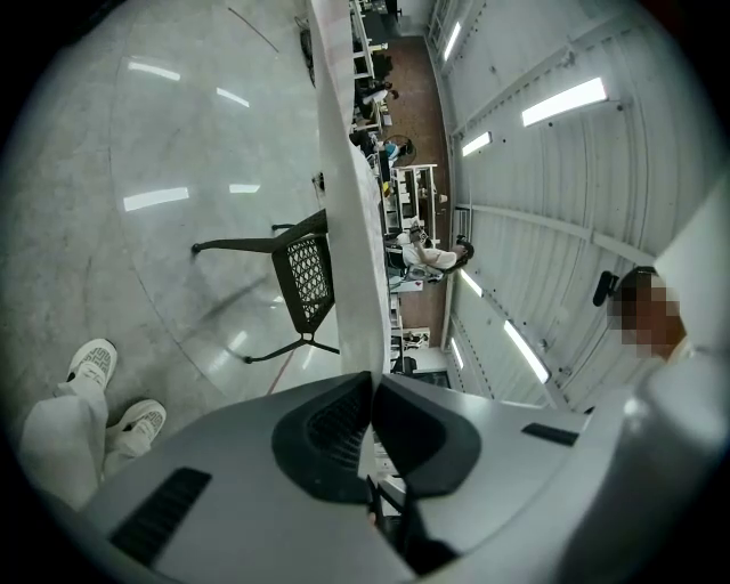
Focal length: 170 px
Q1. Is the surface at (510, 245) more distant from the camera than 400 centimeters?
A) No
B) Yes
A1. A

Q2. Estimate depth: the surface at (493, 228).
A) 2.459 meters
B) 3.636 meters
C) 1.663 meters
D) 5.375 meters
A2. A

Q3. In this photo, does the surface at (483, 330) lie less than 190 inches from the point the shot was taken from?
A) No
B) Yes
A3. B

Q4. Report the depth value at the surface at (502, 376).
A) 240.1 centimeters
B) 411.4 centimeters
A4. A

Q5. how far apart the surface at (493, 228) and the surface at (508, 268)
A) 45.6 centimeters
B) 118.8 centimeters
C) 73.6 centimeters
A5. C

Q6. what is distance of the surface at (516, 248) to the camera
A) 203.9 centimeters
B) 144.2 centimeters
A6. A

